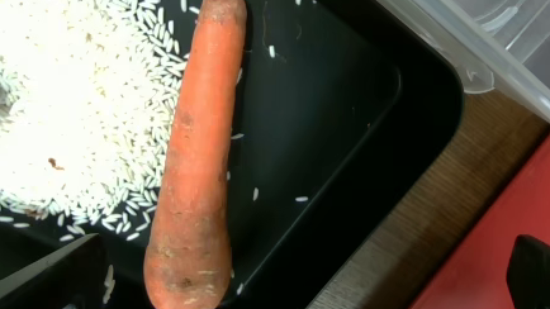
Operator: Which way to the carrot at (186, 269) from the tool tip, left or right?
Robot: left
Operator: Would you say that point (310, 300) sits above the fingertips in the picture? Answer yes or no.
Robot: No.
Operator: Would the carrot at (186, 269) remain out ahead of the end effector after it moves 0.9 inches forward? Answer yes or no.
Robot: Yes.
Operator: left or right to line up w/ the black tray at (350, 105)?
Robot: right
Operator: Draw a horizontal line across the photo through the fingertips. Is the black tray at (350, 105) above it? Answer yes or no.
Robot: Yes.
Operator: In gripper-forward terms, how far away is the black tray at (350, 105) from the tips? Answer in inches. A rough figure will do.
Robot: 4
